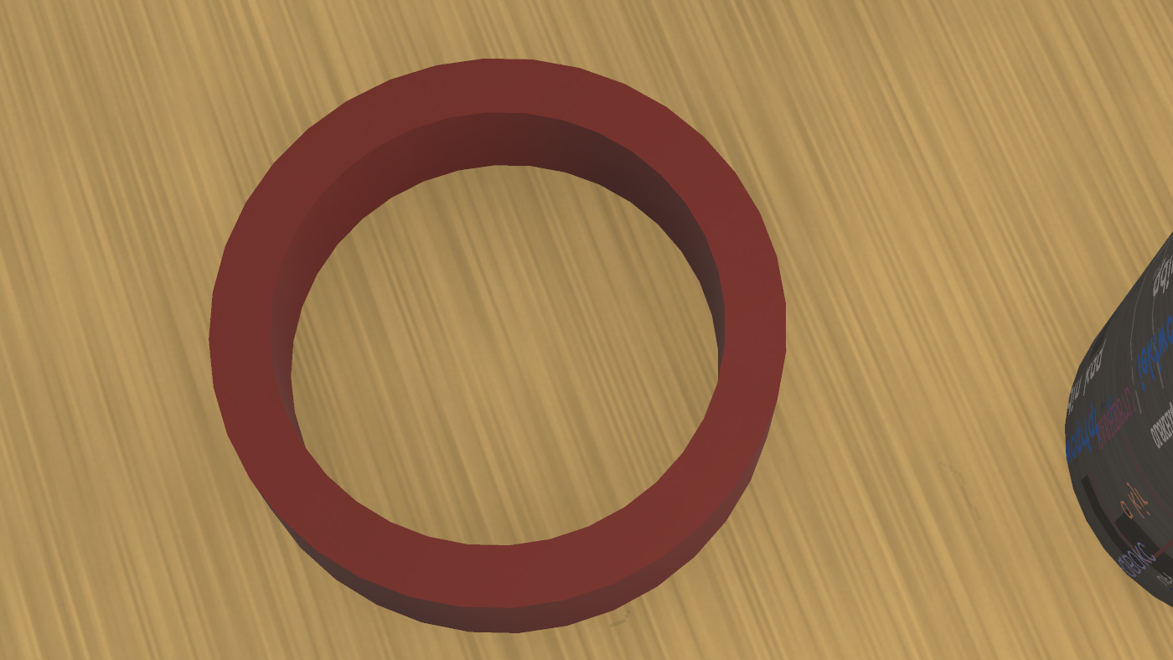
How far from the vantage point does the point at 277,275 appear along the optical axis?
13.90 inches

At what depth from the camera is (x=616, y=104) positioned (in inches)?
14.25

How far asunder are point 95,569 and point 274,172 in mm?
75

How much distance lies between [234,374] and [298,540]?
0.098ft

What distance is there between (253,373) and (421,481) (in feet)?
0.123

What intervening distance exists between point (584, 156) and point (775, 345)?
52 millimetres

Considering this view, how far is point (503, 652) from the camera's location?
0.357 metres

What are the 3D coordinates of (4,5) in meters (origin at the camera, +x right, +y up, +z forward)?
(-0.110, 0.061, 0.396)

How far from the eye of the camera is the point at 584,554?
338mm

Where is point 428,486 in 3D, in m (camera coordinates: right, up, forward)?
(-0.028, -0.027, 0.366)

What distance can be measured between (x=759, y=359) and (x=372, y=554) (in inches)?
2.80

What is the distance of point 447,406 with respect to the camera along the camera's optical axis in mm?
371

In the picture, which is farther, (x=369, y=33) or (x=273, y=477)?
(x=369, y=33)

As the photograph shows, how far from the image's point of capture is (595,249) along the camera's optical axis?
14.93 inches

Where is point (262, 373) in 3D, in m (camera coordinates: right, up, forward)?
(-0.054, -0.007, 0.348)

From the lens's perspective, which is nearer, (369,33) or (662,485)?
(662,485)

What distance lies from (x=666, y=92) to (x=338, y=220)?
66mm

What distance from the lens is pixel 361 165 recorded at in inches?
14.24

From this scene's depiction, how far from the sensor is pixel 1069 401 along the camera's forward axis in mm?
362

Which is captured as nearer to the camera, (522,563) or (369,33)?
(522,563)

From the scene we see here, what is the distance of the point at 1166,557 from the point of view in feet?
1.096
